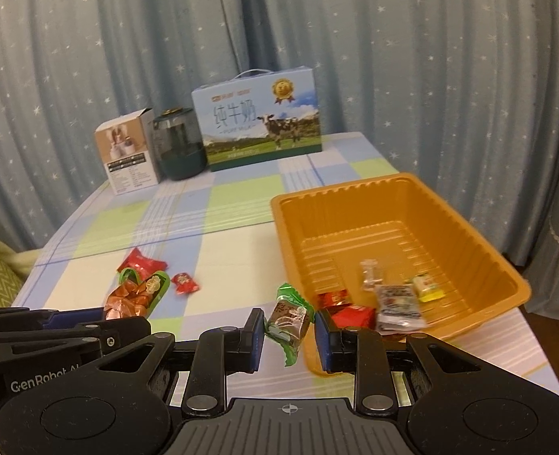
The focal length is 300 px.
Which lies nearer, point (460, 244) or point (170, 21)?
point (460, 244)

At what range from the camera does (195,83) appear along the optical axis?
2.688ft

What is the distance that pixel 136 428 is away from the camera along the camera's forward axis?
0.044 m

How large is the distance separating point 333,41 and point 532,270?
1247mm

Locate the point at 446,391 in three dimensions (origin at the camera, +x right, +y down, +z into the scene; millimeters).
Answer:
(38, 37, 53)

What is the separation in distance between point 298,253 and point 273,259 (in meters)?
0.054

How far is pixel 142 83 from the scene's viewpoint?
767 mm

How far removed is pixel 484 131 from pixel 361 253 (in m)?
0.902

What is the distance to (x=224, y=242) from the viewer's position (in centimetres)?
45.8

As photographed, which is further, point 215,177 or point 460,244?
point 215,177

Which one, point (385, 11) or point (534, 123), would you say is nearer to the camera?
point (385, 11)

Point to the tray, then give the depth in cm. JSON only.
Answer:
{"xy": [487, 247], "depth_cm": 25.7}

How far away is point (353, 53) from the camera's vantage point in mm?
739

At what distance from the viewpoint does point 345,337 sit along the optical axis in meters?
0.096

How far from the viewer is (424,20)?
69.5 cm

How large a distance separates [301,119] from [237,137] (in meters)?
0.151

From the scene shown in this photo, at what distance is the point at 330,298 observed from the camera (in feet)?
0.984

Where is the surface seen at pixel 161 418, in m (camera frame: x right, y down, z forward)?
(-0.024, 0.037, 0.048)
